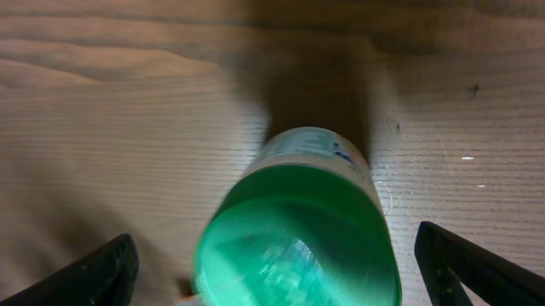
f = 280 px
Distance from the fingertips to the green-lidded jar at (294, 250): 0.016 m.
